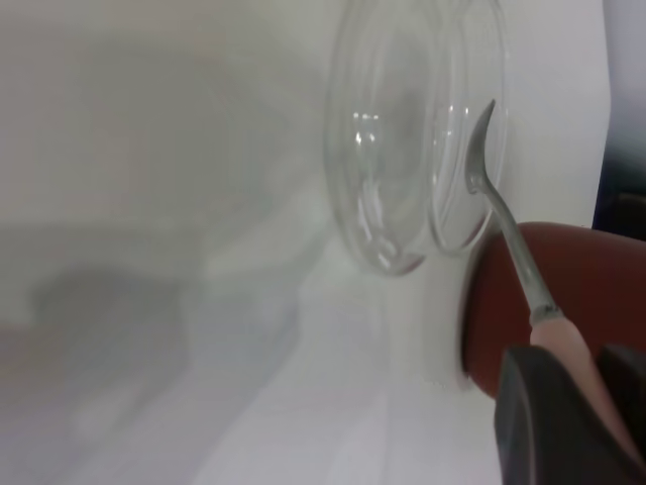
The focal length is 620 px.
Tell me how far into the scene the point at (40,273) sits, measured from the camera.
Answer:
3in.
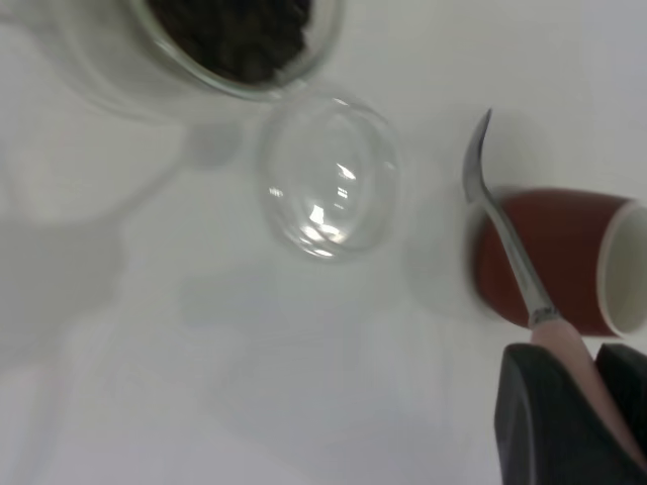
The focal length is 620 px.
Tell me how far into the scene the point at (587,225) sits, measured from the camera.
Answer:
14in.
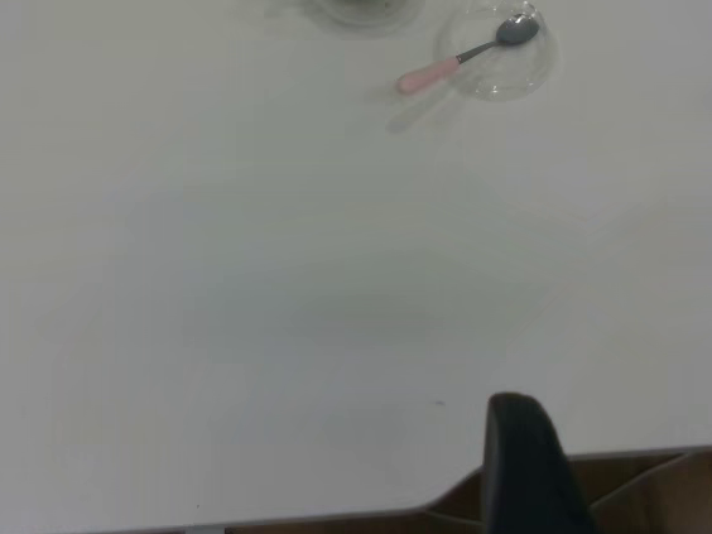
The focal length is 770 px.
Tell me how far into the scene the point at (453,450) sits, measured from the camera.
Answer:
18in.
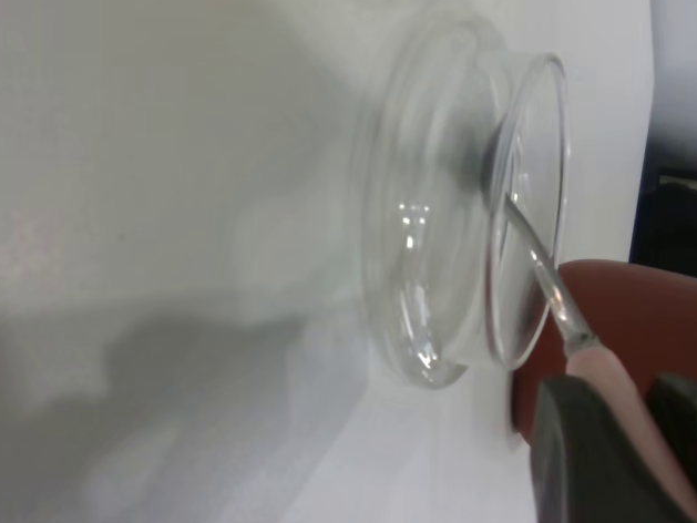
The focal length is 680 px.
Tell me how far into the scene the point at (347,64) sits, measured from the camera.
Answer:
5in.
